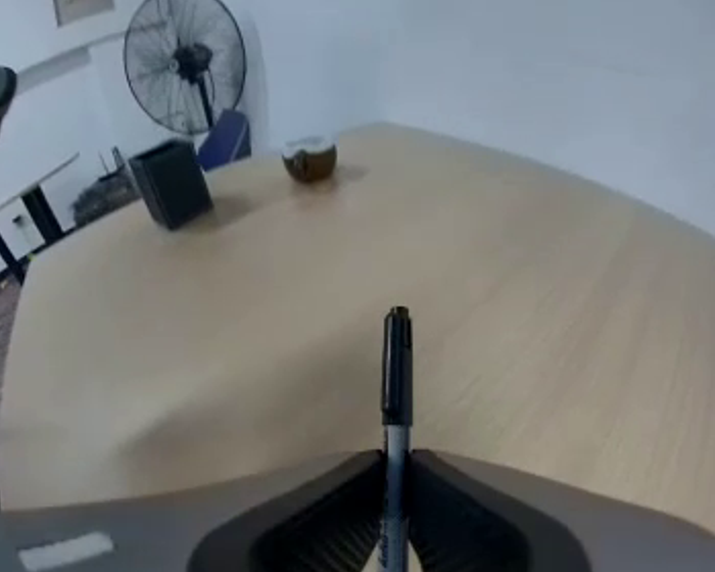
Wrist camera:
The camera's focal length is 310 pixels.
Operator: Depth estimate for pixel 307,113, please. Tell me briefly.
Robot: Roughly 1.260 m from the viewpoint.
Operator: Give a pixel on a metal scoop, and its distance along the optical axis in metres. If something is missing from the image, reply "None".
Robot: None
